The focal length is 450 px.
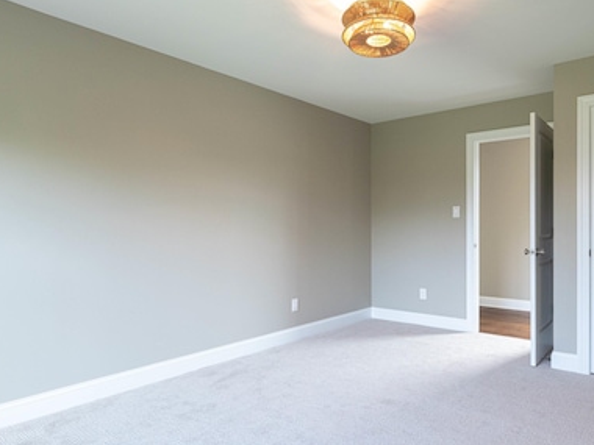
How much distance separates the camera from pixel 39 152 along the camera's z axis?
2.55 metres

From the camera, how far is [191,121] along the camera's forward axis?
3409 mm

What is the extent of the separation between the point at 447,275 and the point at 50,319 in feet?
12.4

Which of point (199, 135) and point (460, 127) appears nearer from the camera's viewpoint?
point (199, 135)

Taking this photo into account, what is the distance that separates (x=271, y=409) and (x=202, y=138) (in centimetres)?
204

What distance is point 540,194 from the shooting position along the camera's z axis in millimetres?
3584

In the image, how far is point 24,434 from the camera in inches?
90.9

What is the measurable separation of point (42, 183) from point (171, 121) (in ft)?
3.39

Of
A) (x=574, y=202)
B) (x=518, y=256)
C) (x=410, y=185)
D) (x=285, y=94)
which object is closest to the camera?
(x=574, y=202)

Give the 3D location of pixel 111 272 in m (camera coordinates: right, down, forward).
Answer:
(-1.21, 0.33, 2.89)

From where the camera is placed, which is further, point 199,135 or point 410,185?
point 410,185

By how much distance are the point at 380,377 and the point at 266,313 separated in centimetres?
119

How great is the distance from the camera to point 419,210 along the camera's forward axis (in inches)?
199

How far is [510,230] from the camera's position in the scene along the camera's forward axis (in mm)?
6221

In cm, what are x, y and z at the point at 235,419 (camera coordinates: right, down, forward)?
(-36, 112, 254)

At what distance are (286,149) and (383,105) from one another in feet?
3.74

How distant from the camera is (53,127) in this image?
261cm

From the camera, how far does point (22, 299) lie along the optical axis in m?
2.48

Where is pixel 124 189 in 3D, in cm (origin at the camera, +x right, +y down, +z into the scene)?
(-116, -22, 297)

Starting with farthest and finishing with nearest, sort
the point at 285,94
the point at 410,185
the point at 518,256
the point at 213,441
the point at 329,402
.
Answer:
the point at 518,256
the point at 410,185
the point at 285,94
the point at 329,402
the point at 213,441

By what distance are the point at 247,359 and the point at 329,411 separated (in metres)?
1.16

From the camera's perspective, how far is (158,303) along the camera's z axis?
3.17 m

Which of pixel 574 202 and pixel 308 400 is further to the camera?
pixel 574 202
